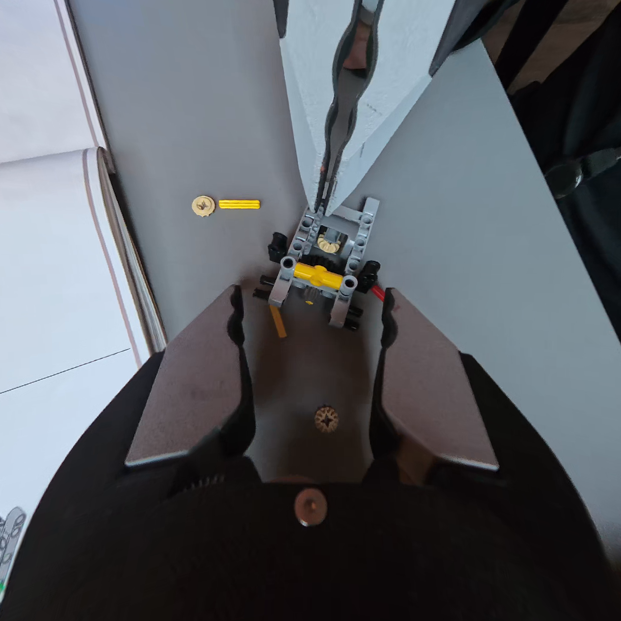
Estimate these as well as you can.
1. How far does the camera sit from the small grey lego assembly at 323,265?
Measured from the camera, the small grey lego assembly at 323,265 is 14.7 cm away.
2. How far does the camera sit from the spot at pixel 274,104?
Measured from the camera, the spot at pixel 274,104 is 18.6 cm away.
3. How far does the camera sit from the grey table at 183,107?
Measured from the camera, the grey table at 183,107 is 18.0 cm away.
4. How far does the camera sit from the yellow axle at 239,204?
Measured from the camera, the yellow axle at 239,204 is 16.5 cm away.
5. How far does the camera sit from the tan bevel gear at 326,418?
Measured from the camera, the tan bevel gear at 326,418 is 14.3 cm away.
6. How far does the camera sit from the tan disc at 203,206?
Measured from the camera, the tan disc at 203,206 is 16.6 cm away.
